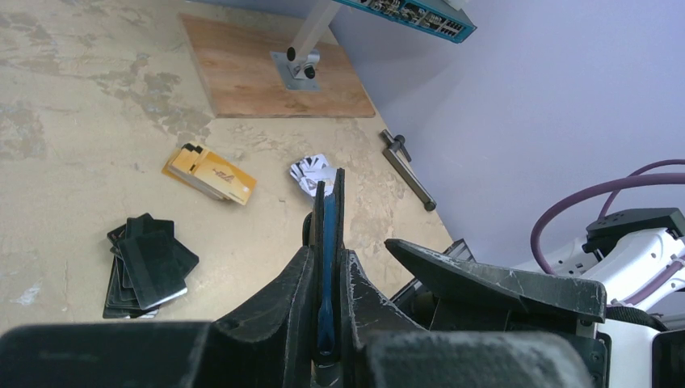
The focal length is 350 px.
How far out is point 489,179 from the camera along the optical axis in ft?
2.724

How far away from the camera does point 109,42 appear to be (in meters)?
0.533

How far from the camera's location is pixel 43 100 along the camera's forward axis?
441 mm

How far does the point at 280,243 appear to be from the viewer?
1.884 ft

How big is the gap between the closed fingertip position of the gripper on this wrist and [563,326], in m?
0.142

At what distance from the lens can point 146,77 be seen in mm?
549

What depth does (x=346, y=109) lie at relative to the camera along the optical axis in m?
0.836

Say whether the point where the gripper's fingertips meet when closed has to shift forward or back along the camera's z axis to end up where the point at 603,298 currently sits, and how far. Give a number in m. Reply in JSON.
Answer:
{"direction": "forward", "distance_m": 0.034}

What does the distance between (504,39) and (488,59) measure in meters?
0.049

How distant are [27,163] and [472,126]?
0.804 metres

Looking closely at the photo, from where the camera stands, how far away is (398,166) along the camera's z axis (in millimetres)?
870

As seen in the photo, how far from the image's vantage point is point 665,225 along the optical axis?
37.9 cm

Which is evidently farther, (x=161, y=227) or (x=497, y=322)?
(x=161, y=227)

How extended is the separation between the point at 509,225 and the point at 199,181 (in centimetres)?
69.0

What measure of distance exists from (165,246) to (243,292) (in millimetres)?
129

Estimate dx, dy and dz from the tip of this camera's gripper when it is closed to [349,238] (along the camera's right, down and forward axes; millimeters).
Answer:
(11, 56, 530)

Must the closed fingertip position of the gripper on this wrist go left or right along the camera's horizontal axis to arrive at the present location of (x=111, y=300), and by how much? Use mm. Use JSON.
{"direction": "left", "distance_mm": 258}

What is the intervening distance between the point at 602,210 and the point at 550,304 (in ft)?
1.932

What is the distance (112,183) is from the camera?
0.452 metres

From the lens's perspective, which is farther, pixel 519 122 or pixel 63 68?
pixel 519 122

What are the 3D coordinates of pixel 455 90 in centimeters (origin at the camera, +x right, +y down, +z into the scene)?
(25.8, -25.4, 82.4)

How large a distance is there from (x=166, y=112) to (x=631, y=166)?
2.741ft

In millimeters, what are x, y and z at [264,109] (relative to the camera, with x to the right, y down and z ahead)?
(-160, -168, 665)

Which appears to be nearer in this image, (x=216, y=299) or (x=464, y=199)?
(x=216, y=299)

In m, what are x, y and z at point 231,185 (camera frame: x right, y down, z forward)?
(-0.178, -0.018, 0.530)

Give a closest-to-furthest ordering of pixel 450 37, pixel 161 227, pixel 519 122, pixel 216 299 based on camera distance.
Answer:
pixel 161 227
pixel 216 299
pixel 450 37
pixel 519 122

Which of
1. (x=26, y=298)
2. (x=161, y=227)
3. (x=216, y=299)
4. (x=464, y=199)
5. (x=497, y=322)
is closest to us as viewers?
(x=497, y=322)
